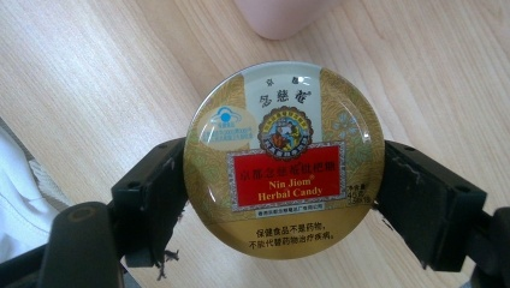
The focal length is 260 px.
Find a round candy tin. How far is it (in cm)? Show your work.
Pixel: (284, 150)
Opposite edges: (184, 160), (383, 160)
Size in the image = 383 − 184 = 199 px
Actual size ≈ 6.4 cm
Depth = focal length × actual size ÷ size in the image = 260 × 6.4 ÷ 199 = 8.4 cm
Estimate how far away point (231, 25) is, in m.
0.182
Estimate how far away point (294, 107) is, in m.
0.078
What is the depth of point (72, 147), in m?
0.179
